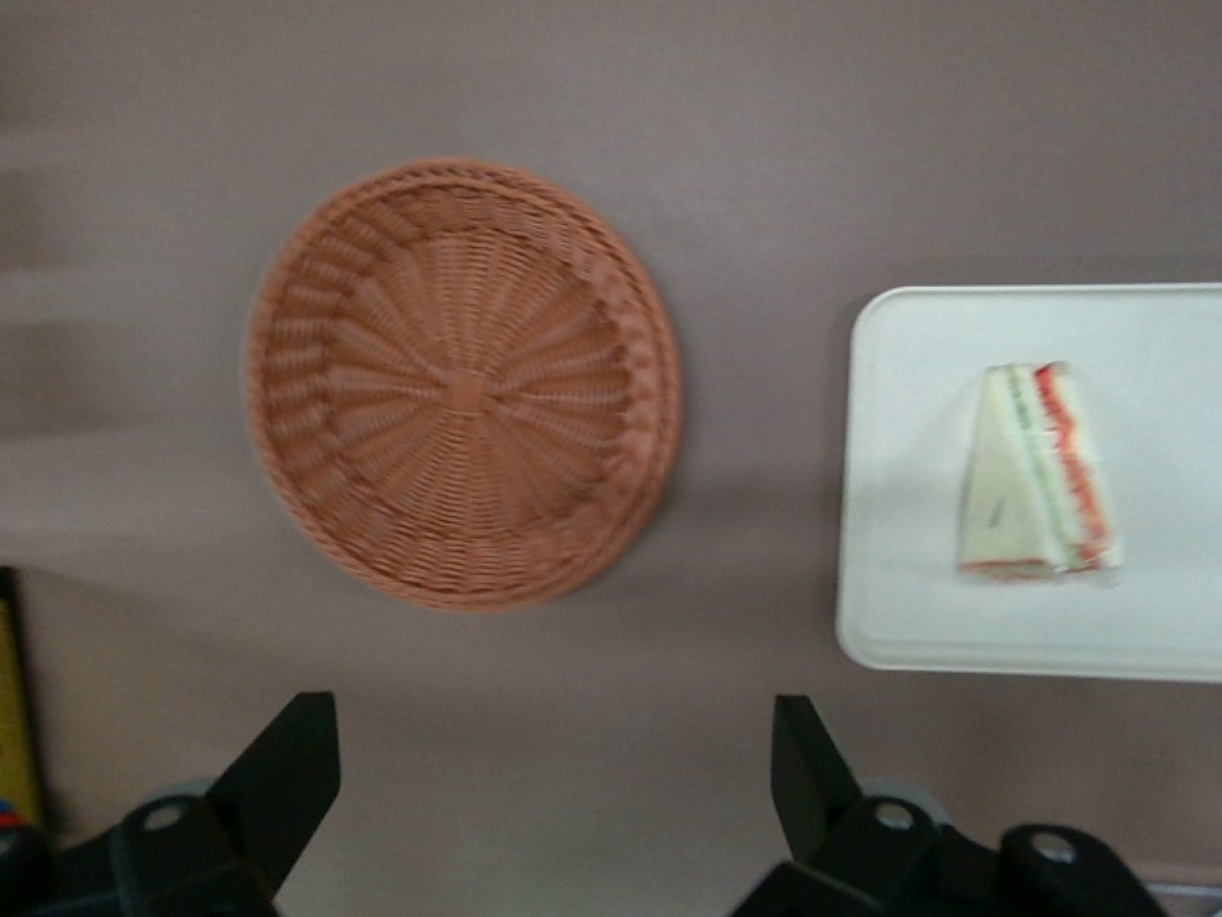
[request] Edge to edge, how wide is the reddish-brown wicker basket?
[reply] 28.7 centimeters
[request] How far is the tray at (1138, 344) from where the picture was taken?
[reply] 47.6 centimeters
